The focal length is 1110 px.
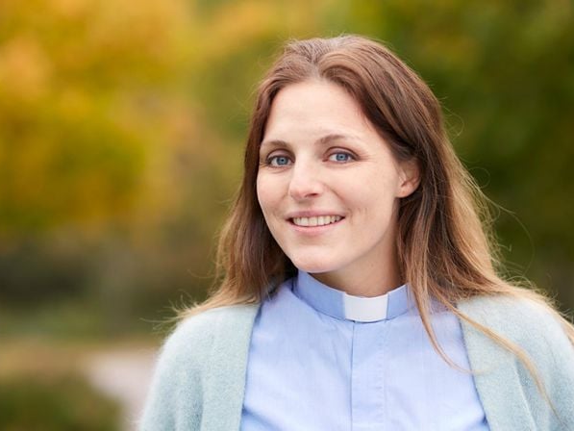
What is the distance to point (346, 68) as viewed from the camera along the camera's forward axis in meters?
2.40

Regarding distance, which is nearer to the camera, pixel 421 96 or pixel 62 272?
pixel 421 96

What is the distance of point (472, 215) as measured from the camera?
8.90 ft

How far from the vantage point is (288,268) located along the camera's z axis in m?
2.73

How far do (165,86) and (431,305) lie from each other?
9349 mm

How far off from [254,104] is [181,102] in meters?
13.0

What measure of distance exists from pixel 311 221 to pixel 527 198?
894cm

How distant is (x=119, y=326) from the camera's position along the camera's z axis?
76.6 feet

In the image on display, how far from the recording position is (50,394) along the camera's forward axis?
1048 centimetres

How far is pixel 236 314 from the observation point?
2.57 meters

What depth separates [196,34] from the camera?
15965 mm

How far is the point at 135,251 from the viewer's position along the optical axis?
23.4m

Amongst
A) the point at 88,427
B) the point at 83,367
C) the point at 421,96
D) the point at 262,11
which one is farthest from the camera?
the point at 262,11

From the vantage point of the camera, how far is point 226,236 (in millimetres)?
2781

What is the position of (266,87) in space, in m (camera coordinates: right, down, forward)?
(-0.05, -0.29, 2.49)

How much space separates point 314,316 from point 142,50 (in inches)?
320

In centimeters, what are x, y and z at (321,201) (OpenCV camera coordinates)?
(7, -3, 236)

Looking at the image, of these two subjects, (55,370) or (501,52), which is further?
(55,370)

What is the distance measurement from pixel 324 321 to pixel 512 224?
928 cm

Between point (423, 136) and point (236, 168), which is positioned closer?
point (423, 136)

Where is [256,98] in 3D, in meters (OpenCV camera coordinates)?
(-0.07, -0.27, 2.55)

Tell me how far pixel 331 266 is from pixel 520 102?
6752mm

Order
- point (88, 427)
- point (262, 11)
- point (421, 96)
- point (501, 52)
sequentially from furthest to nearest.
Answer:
point (262, 11)
point (88, 427)
point (501, 52)
point (421, 96)
